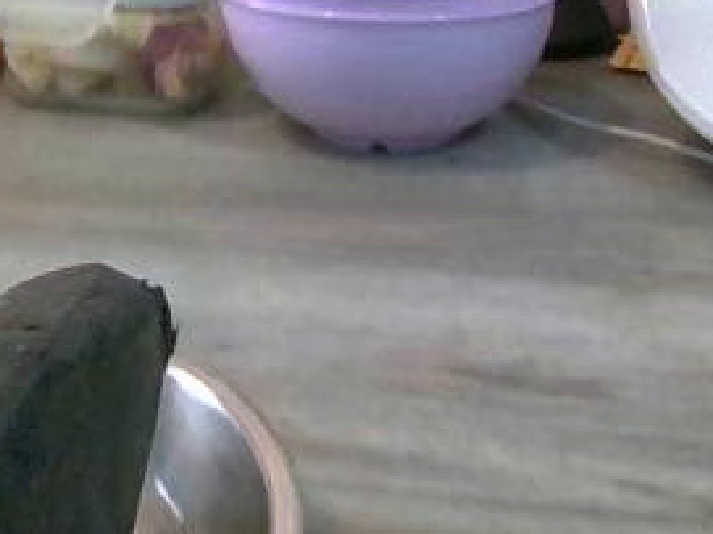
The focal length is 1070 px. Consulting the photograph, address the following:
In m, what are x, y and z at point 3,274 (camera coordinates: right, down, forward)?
(-0.108, 0.002, 0.338)

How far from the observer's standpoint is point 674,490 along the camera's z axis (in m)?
0.233

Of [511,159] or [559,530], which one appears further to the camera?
[511,159]

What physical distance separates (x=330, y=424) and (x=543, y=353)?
0.218 feet

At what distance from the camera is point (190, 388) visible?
0.217 meters

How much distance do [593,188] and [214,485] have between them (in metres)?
0.241

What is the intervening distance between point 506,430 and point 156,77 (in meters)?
0.271

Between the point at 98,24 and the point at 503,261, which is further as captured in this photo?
the point at 98,24

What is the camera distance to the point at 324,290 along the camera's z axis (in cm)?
32.5

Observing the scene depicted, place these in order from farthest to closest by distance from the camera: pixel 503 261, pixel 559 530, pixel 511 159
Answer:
pixel 511 159 → pixel 503 261 → pixel 559 530

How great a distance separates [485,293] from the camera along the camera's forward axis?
1.057 ft

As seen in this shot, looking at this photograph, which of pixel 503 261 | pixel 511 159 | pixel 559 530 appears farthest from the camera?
pixel 511 159

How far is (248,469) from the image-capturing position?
0.648ft

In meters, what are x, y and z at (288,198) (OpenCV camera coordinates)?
(-0.025, -0.025, 0.391)

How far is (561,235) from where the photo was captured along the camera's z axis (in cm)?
36.0

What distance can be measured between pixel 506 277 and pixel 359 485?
114 mm

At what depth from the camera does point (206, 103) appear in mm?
489

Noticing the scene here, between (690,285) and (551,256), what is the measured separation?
46 mm

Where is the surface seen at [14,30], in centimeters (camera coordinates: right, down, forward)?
(-14.6, -10.2, 47.0)

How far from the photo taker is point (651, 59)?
38.6cm

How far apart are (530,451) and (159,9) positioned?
0.906ft

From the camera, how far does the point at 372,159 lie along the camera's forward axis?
42.5 centimetres
